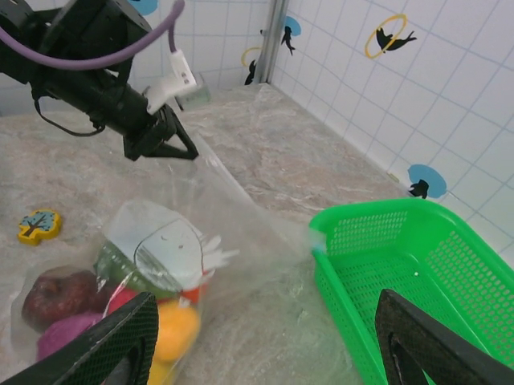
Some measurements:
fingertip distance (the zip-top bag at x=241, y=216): 10.6 inches
